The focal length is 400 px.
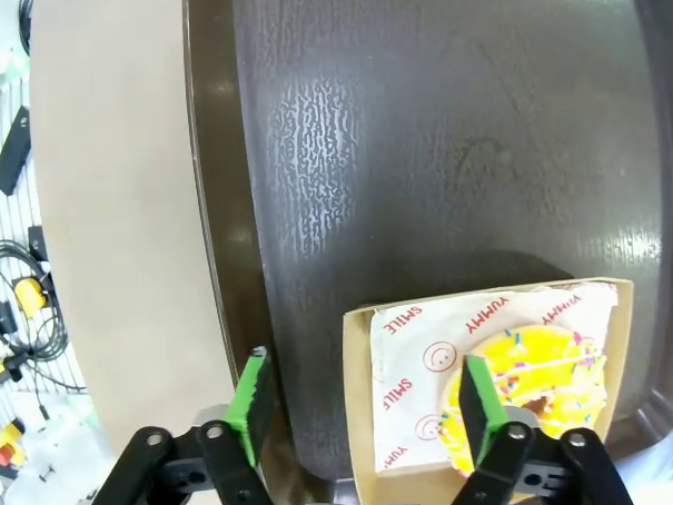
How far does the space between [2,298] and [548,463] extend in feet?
2.778

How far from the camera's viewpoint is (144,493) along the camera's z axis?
0.251 ft

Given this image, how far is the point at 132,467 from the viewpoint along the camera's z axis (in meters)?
0.080

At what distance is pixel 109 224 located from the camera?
41.0cm

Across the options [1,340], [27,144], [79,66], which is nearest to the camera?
[79,66]

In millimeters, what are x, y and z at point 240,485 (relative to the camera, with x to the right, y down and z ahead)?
(-21, 51, 76)

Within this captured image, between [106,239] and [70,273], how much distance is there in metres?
0.073

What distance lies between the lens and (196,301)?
1.394 feet

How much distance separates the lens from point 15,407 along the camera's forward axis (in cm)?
61.6

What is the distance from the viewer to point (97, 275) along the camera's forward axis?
42.0 cm

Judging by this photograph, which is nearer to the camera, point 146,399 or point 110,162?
point 110,162

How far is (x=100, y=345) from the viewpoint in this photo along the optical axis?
1.432ft

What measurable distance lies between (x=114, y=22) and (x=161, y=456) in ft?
1.562

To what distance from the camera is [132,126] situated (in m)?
0.390

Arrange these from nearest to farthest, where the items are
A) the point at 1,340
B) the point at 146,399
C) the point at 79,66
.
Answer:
the point at 79,66 → the point at 146,399 → the point at 1,340

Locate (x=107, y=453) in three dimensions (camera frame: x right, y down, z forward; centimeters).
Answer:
(-43.8, 37.8, 61.2)

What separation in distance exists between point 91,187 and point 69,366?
402 millimetres

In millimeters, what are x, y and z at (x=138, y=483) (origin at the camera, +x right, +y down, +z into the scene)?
(-47, 54, 76)

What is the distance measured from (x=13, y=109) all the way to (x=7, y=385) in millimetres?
549

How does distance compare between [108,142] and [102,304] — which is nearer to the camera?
[108,142]

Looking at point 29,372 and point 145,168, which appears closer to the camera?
point 145,168

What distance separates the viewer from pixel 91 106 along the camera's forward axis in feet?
1.261

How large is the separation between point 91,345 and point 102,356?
0.067ft
